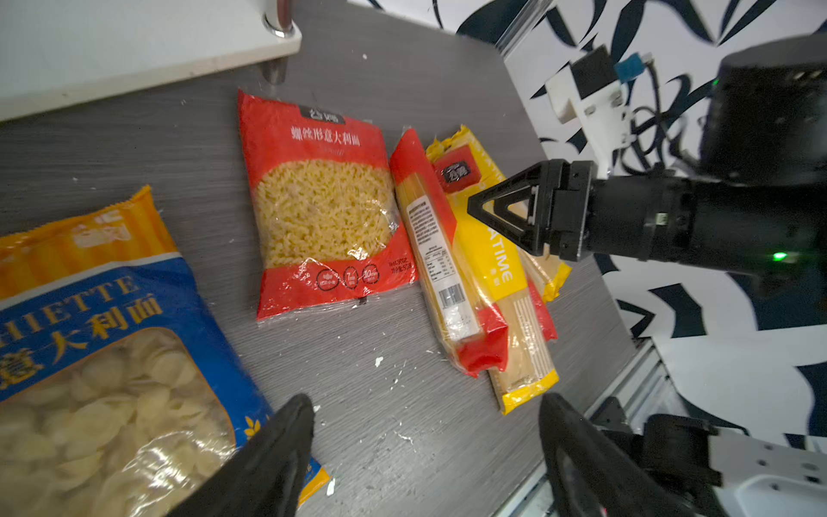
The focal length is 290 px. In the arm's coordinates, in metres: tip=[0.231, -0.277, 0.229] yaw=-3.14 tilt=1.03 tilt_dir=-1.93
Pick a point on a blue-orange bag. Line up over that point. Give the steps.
Blue-orange bag: pixel (112, 359)
Spot straight below the gripper: (301, 404)
Error right in the picture ≈ -0.123 m
Error up in the picture ≈ 0.025 m
Picture right, in the arm's axes = (cos(yaw), sin(yaw)) = (cos(-3.14), sin(-3.14)) = (-1.000, -0.002)
Picture up, in the arm's axes = (-sin(yaw), cos(yaw)) = (0.002, -1.000)
Move = error right * picture right + error up * picture up = -0.123 * (-1.000, -0.002) + 0.025 * (0.002, -1.000) = (0.123, -0.025) m
Goal = tip + move = (0.231, -0.277) + (0.123, -0.025) = (0.354, -0.302) m
Length of the move = sqrt(0.123^2 + (-0.025)^2) = 0.126 m
Lined up already (within 0.02 m)? 0.126 >= 0.02, so no
